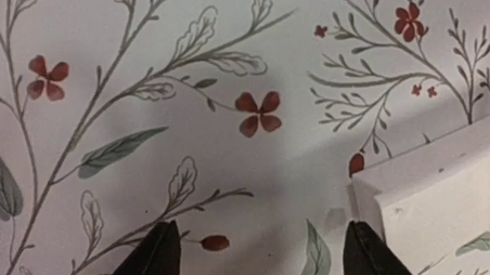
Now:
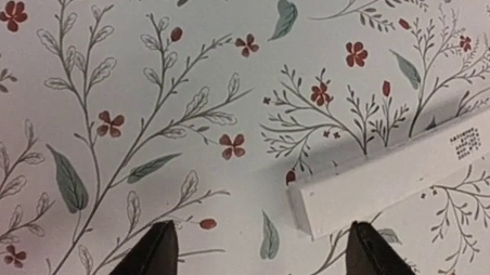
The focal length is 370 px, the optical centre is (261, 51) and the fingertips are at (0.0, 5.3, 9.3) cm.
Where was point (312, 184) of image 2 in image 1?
[400, 191]
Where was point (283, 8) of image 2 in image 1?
out of view
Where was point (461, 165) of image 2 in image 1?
out of view
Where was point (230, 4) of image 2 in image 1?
out of view
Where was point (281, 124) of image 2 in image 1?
[345, 73]
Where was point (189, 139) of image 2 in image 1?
[180, 101]
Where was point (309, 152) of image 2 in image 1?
[389, 120]
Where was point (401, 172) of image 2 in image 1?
out of view
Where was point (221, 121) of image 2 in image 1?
[239, 69]
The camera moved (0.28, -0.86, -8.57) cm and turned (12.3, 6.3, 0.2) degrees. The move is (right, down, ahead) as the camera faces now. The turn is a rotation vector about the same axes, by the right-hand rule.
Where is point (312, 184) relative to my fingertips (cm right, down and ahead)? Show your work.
Same point in image 1: (400, 191)
Lens distortion: noticeable, but triangulation still works here
Without the rotation = (400, 191) rotated by (-12.3, -6.3, -0.2) degrees = (368, 284)
Parallax in y = 284 − 184 = 100 px
Pixels from centre = 284 − 51 = 233 px
Depth = (focal length × move down − pixels from centre × move ahead) / parallax = (370 × (-0.86) − 233 × (-8.57)) / 100 = (-318.2 − (-1996.81)) / 100 = 1678.61 / 100 = 16.8 cm
Right of the camera ≈ 2.5 cm
Down from the camera ≈ 6.4 cm
From the fingertips = (right, down, depth) − fingertips = (2.5, 6.4, 16.8) − (0.0, 5.3, 9.3) = (2.5, 1.1, 7.5) cm
Between the fingers? no
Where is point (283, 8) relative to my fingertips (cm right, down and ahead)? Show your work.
Same point in image 1: out of view, so can't triangulate
Depth ≈ 21.3 cm
Right of the camera = (x − centre x) × depth / focal length = (283 − 261) × 21.3 / 370 = 1.3 cm
Down from the camera = (y − centre y) × depth / focal length = (8 − 51) × 21.3 / 370 = -2.5 cm
From the fingertips = (right, down, depth) − fingertips = (1.3, -2.5, 21.3) − (0.0, 5.3, 9.3) = (1.3, -7.8, 12.0) cm
Between the fingers? no
